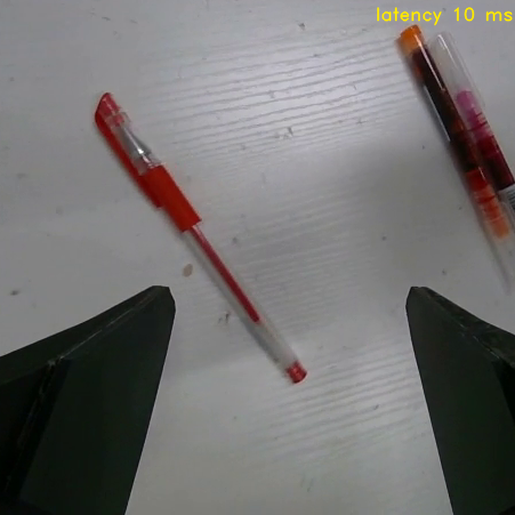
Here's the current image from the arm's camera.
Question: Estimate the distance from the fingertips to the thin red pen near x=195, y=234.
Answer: 6.8 centimeters

